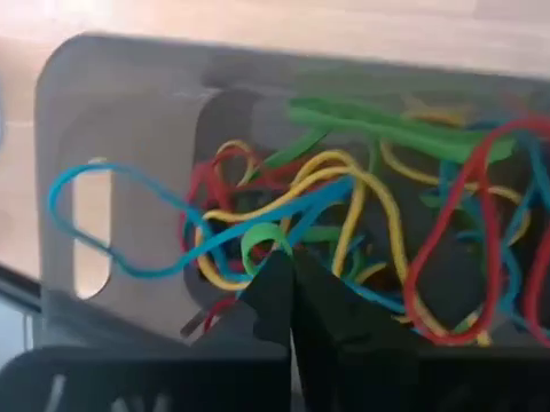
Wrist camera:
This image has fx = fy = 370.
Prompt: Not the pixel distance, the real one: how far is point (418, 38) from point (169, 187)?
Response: 5 in

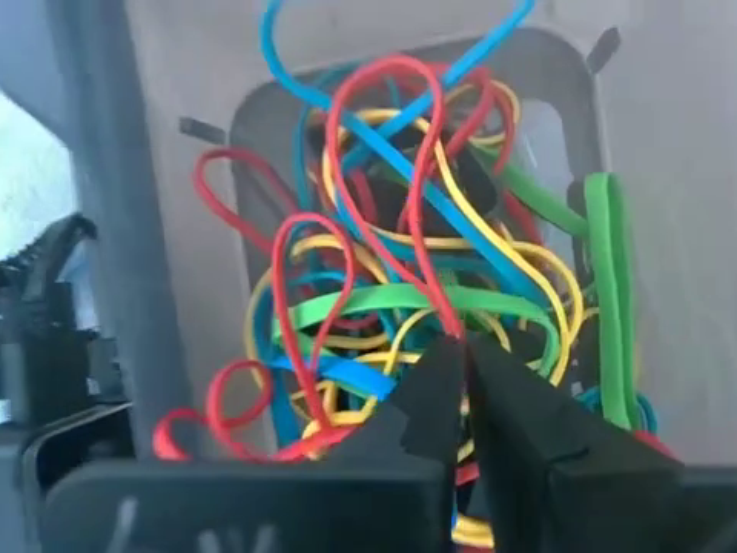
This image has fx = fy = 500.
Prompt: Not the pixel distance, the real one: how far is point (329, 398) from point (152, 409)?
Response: 3 in

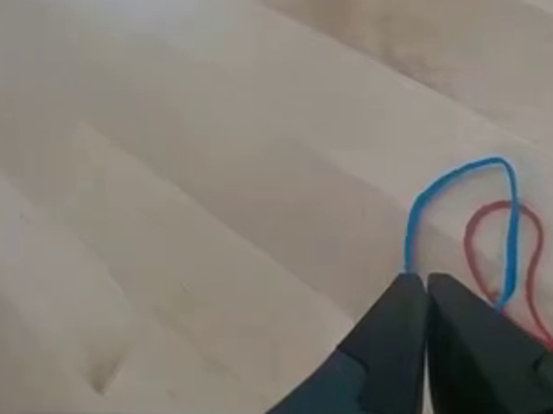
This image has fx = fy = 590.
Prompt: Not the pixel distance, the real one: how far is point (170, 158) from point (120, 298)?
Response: 3 in

